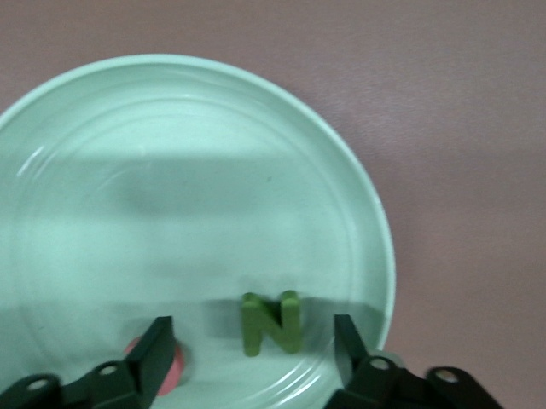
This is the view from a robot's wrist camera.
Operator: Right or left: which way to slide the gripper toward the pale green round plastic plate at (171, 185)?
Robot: From what I can see, left.
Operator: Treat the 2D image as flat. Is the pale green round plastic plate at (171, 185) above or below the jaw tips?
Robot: The pale green round plastic plate at (171, 185) appears above the jaw tips in the 2D image.
